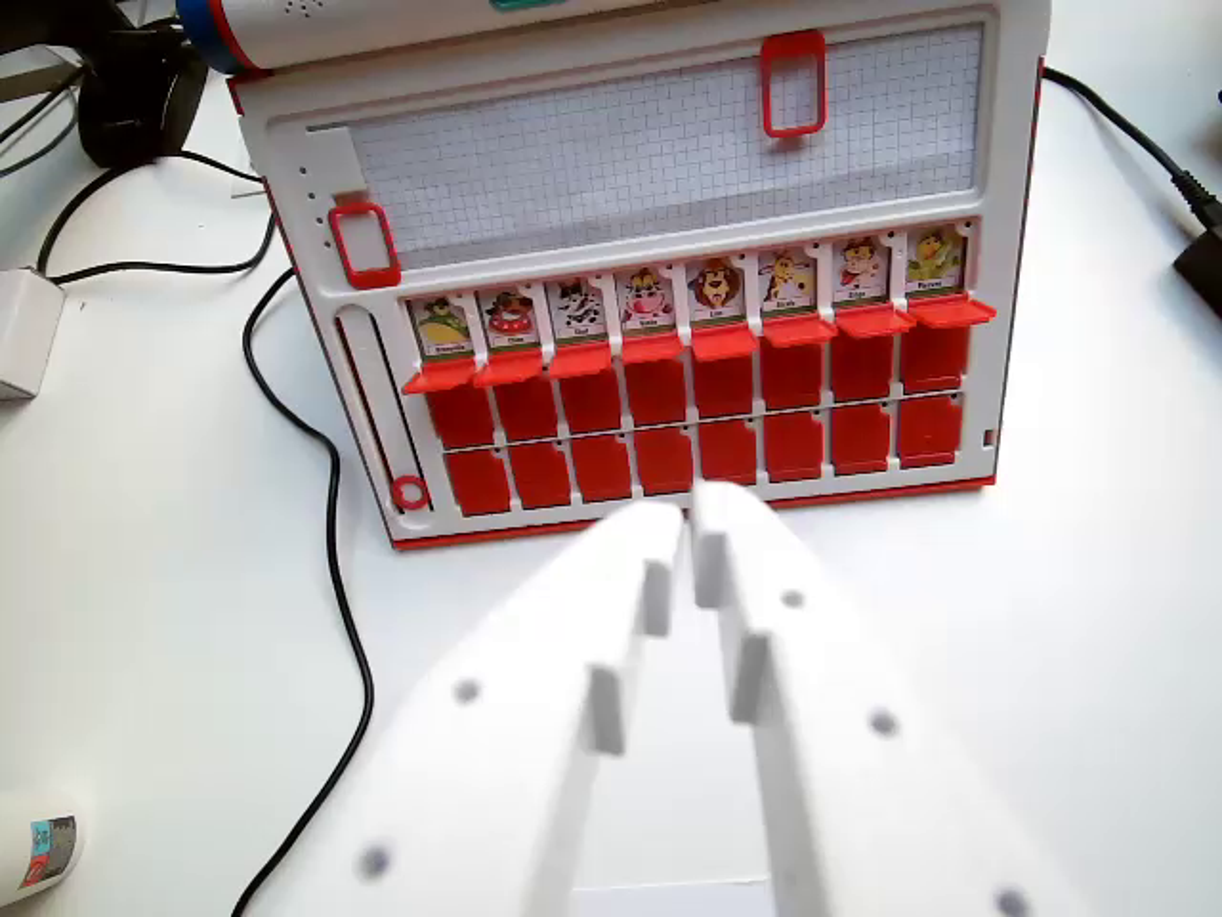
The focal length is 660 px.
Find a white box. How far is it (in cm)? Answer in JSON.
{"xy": [23, 329], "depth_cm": 41.8}
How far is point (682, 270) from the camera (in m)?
0.28
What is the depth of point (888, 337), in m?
0.29
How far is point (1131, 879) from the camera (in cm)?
26.3
